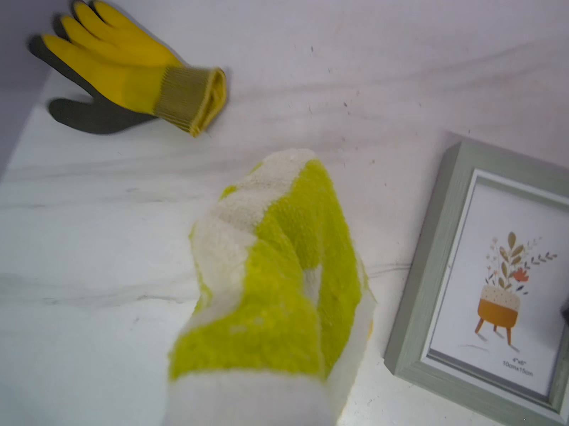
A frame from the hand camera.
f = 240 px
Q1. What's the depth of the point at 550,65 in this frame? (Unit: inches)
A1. 9.5 inches, roughly.

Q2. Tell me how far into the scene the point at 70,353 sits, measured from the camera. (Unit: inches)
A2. The camera is 9.2 inches from the point at 70,353.

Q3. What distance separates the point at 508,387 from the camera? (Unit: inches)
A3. About 8.0 inches.

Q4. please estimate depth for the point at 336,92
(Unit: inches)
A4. 9.9 inches or so.

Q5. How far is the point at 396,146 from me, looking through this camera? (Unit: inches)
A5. Maybe 9.5 inches.

